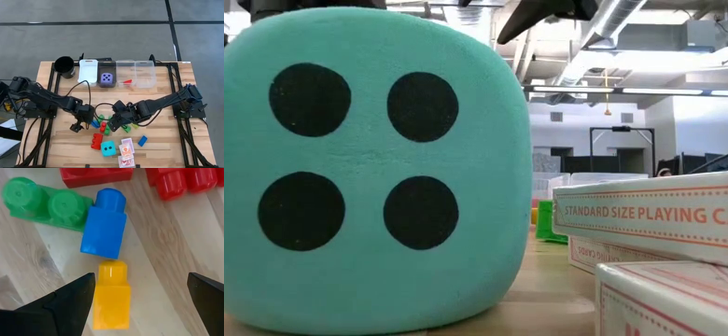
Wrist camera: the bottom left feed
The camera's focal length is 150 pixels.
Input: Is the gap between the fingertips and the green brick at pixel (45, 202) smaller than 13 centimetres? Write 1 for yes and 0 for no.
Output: 1
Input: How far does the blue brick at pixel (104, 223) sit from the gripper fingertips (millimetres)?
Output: Roughly 53 millimetres.
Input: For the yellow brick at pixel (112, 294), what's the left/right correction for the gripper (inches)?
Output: Estimate: 1 inch to the left.
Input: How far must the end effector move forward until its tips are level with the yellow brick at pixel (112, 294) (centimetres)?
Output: About 1 centimetre.
